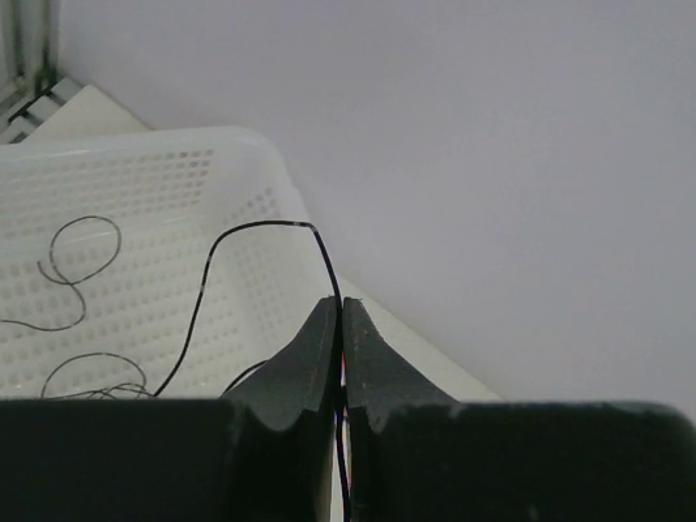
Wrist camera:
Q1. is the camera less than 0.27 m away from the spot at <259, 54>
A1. no

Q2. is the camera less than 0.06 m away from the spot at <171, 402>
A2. yes

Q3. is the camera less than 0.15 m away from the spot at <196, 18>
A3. no

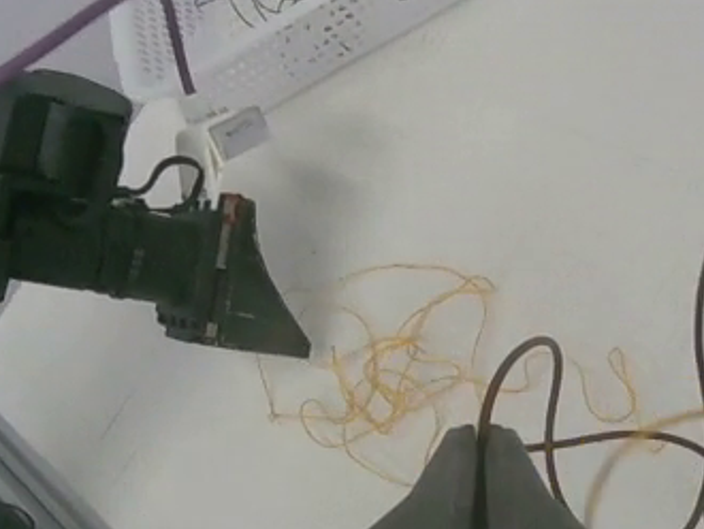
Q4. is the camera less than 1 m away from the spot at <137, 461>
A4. yes

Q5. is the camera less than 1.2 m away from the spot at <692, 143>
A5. yes

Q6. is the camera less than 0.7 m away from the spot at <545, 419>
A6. yes

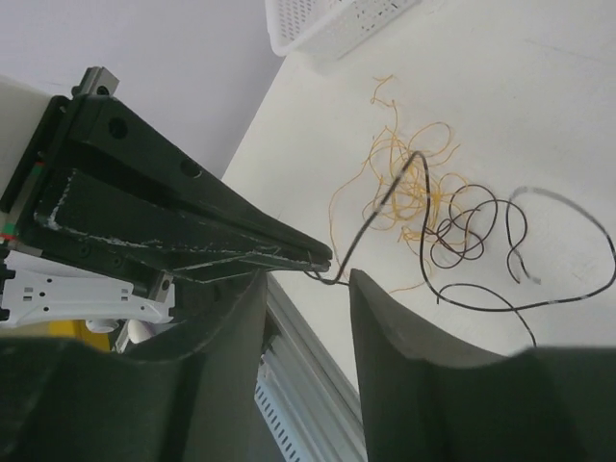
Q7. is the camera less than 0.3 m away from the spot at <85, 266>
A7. yes

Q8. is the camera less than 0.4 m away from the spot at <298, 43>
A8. no

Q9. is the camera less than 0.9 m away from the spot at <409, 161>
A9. yes

